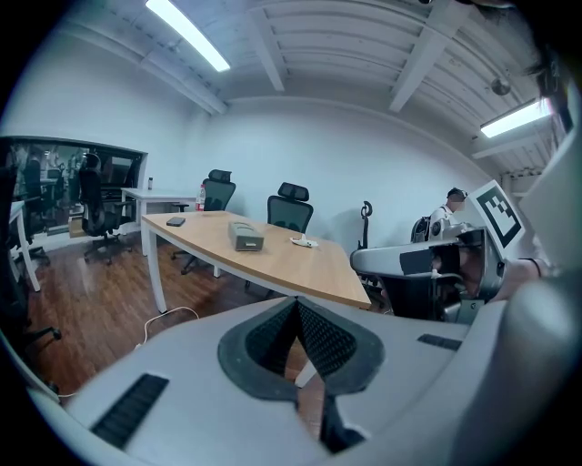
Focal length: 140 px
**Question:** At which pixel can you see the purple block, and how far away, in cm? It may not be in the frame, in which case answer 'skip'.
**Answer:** skip

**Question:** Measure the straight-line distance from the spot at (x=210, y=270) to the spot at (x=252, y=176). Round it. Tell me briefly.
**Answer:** Just about 151 cm.

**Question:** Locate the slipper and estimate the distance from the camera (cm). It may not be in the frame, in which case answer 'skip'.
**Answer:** skip

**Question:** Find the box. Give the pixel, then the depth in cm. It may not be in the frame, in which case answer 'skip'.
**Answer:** (x=245, y=238), 54 cm

